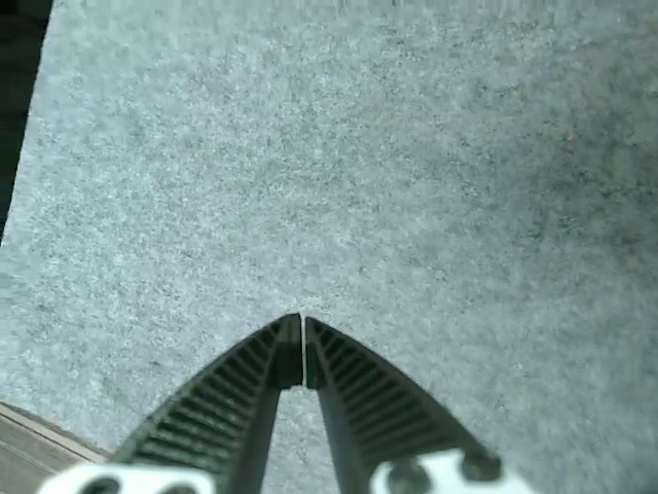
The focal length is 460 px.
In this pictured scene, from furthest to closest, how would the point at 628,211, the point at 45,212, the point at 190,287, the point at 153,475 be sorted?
1. the point at 45,212
2. the point at 190,287
3. the point at 628,211
4. the point at 153,475

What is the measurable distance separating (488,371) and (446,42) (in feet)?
0.630

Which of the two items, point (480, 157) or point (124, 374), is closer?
point (480, 157)

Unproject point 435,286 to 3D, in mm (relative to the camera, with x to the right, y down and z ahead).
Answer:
(64, 23, 276)

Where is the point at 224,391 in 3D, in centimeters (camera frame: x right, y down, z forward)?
(-2.2, 3.0, 9.9)

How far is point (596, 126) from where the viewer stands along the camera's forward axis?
0.251 meters

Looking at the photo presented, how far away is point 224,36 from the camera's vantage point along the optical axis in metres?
0.311

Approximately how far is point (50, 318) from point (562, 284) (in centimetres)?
35.6

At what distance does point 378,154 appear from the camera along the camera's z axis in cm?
28.4

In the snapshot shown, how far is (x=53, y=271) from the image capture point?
1.162 ft

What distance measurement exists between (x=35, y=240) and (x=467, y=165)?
0.322 metres

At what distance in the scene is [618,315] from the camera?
25.0 centimetres

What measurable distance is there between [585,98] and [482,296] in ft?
0.397

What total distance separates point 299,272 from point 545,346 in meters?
0.150

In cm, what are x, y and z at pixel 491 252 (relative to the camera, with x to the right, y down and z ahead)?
(9.5, 0.3, 26.7)

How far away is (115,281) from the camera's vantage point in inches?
13.34

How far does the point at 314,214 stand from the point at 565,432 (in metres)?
0.191

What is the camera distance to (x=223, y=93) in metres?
0.312

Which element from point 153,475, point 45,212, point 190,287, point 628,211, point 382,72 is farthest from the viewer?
point 45,212

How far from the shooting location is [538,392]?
0.261m

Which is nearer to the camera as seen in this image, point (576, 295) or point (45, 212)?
point (576, 295)

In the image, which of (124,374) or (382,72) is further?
(124,374)

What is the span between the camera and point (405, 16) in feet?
0.912
